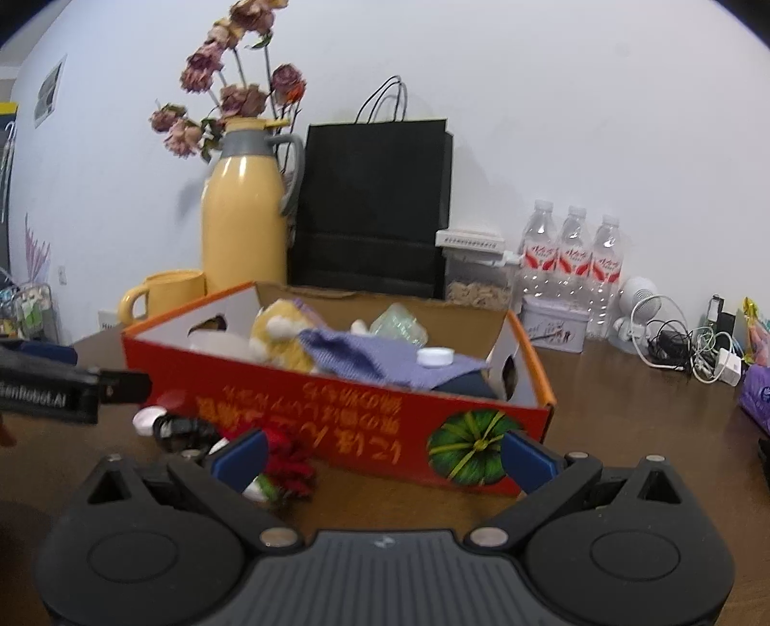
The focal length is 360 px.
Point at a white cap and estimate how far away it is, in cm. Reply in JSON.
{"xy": [429, 357], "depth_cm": 28.5}
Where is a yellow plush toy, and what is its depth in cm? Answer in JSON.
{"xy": [274, 342], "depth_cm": 26.6}
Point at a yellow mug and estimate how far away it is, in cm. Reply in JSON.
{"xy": [167, 290], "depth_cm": 42.2}
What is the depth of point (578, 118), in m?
0.480
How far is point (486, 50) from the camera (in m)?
0.479
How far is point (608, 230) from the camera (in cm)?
51.1
